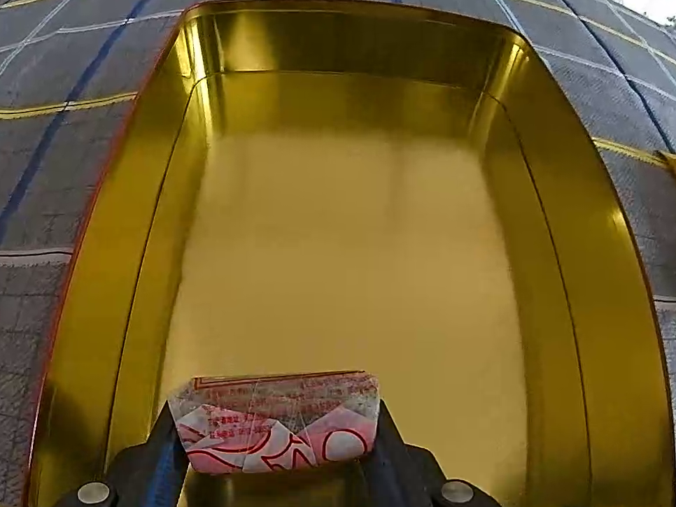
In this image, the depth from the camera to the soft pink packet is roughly 9.8cm.
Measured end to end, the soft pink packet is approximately 4.8cm.
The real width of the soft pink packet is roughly 2.3cm.
